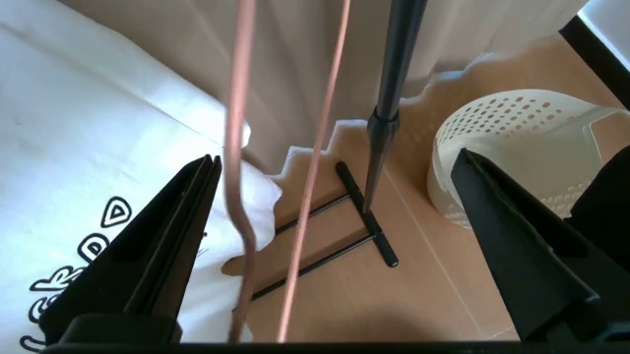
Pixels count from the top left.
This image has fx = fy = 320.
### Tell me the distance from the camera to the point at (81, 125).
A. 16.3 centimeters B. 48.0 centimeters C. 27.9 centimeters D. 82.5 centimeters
C. 27.9 centimeters

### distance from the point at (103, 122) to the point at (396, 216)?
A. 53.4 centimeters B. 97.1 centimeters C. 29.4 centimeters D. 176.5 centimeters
B. 97.1 centimeters

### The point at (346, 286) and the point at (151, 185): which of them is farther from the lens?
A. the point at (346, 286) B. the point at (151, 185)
A. the point at (346, 286)

